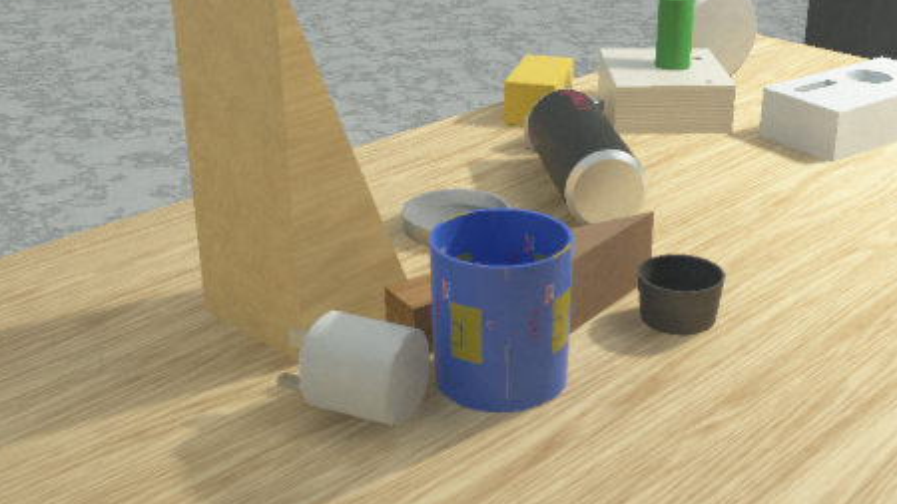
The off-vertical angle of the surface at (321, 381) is 2°.
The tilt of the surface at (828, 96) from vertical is 85°.
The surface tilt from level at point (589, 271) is 90°.
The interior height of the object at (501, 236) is 7 centimetres.
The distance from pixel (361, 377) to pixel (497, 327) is 6 centimetres.
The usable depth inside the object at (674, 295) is 2 centimetres.
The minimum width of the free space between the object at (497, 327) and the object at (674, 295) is 6 centimetres.
